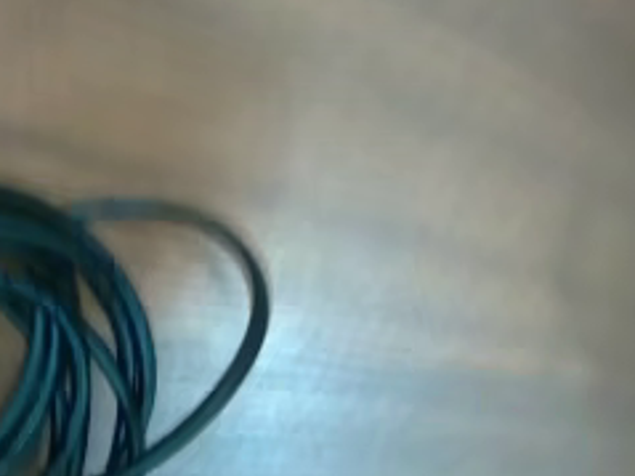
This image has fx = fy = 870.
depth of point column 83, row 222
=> 274 millimetres
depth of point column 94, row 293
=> 252 millimetres
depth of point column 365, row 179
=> 361 millimetres
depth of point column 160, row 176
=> 294 millimetres
